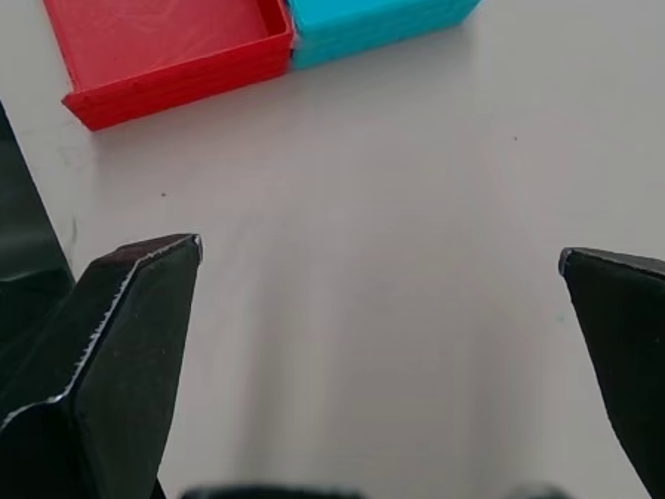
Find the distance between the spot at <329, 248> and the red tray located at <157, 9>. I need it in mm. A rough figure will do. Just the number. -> 104
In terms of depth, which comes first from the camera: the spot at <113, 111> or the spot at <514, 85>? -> spot at <113, 111>
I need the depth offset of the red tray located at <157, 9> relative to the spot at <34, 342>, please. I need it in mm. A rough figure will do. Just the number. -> 142
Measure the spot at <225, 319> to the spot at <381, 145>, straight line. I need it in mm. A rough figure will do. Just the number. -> 82
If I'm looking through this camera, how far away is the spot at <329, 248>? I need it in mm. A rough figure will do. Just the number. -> 206
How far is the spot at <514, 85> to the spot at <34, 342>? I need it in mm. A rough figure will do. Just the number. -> 203
